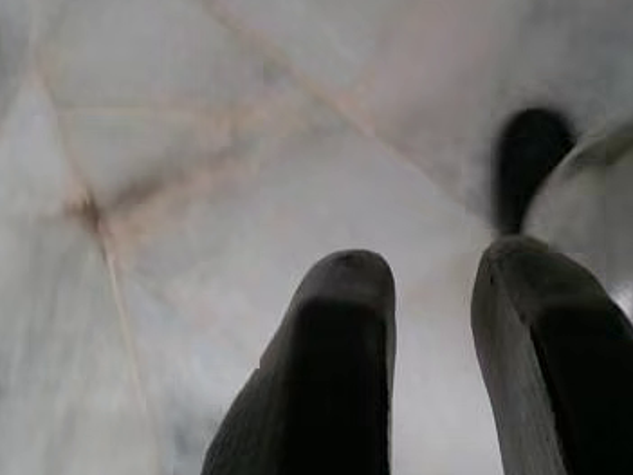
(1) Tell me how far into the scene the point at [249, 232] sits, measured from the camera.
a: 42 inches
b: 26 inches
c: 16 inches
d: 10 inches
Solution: b
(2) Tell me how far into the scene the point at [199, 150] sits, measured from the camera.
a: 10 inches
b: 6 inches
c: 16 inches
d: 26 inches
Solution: d
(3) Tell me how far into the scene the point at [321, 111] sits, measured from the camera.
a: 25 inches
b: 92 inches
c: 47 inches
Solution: a
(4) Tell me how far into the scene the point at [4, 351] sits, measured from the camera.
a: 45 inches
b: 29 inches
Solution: b
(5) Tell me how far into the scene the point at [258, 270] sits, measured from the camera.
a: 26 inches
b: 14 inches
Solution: a
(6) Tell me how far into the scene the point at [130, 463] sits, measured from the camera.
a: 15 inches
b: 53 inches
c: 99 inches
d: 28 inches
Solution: d
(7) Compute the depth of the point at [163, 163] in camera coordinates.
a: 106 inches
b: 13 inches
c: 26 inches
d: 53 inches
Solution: c
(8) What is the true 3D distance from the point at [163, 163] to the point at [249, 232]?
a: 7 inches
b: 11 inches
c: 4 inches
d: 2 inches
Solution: c
